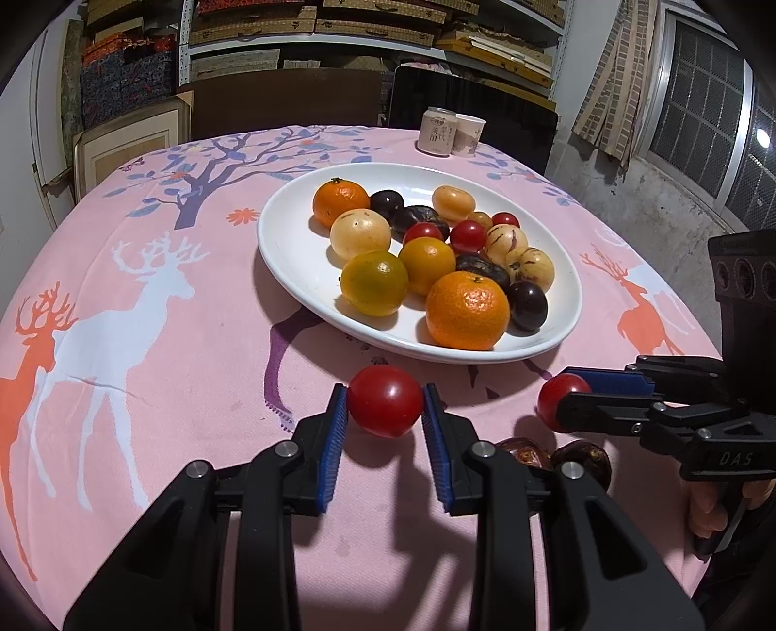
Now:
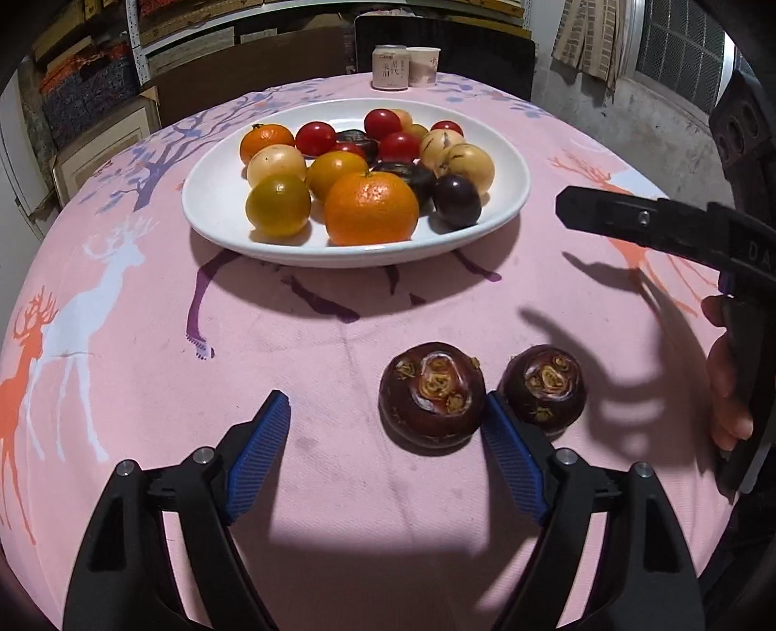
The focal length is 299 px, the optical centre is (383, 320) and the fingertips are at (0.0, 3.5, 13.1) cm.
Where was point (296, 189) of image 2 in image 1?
[401, 273]
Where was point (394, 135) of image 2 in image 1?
[467, 223]
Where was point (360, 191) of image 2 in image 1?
[472, 297]
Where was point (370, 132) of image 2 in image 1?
[444, 214]
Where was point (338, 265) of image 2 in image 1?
[435, 360]
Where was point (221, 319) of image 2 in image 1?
[308, 391]
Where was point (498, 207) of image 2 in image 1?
[560, 318]
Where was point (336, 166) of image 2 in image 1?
[430, 253]
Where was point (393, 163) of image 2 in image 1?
[472, 256]
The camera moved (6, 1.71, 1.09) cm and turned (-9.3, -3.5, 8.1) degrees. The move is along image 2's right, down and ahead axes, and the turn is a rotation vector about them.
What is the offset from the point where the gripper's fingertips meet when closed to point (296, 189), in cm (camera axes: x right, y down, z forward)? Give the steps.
Same point in image 1: (401, 273)
Lens distortion: too large to triangulate
Estimated depth: about 14.4 cm
Right of the camera: about -4.7 cm
Down from the camera: about -7.0 cm
Offset = (right, down, depth) - fingertips = (-4.7, -7.0, 14.4) - (0.0, 3.5, 13.1) = (-4.7, -10.5, 1.3) cm
If I closed now, would that point be between the fingertips? no
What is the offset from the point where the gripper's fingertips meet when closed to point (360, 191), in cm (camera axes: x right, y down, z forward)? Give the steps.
Same point in image 1: (472, 297)
Lens distortion: small
Without the rotation = (472, 297) rotated by (9.3, 3.5, -8.1) degrees = (487, 232)
Shift in x = 487 - 360 = 127 px
Pixels from centre = 487 - 383 = 104 px
Depth = (focal length * move right - pixels from centre * move ahead) / shift = (299 * 6 - 104 * 1.09) / 127 = (1794 - 113.36) / 127 = 1680.64 / 127 = 13.2 cm
Right of the camera: about -1.1 cm
Down from the camera: about -6.0 cm
Offset = (right, down, depth) - fingertips = (-1.1, -6.0, 13.2) - (0.0, 3.5, 13.1) = (-1.1, -9.5, 0.1) cm
If I closed now, would that point be between the fingertips? no
